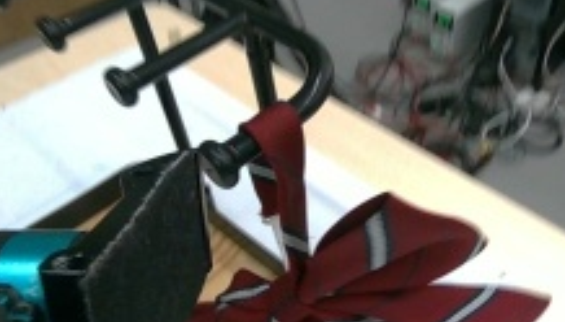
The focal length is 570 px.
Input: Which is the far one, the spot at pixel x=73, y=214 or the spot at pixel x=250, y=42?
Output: My answer is the spot at pixel x=73, y=214.
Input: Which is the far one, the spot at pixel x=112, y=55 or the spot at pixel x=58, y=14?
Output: My answer is the spot at pixel x=58, y=14.
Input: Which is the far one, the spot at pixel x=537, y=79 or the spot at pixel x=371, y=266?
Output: My answer is the spot at pixel x=537, y=79.
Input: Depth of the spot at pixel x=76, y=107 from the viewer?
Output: The depth is 48.3 centimetres.
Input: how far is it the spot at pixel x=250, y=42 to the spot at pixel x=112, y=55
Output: approx 37.5 centimetres
